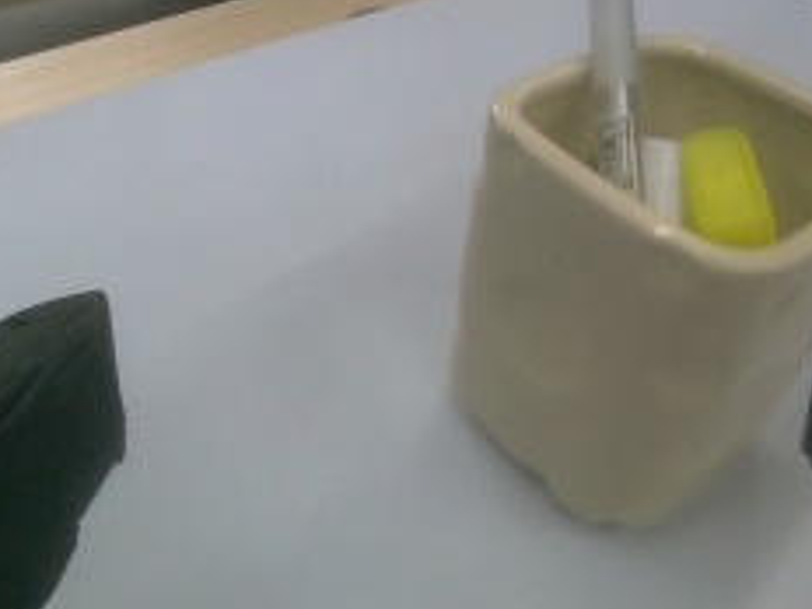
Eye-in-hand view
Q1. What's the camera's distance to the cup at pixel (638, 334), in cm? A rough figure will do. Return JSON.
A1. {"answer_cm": 16}

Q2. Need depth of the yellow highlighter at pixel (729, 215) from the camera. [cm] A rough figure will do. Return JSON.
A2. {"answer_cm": 15}

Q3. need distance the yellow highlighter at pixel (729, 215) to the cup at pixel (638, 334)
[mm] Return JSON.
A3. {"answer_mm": 32}

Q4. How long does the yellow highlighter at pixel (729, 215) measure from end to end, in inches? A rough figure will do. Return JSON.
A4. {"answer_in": 1}

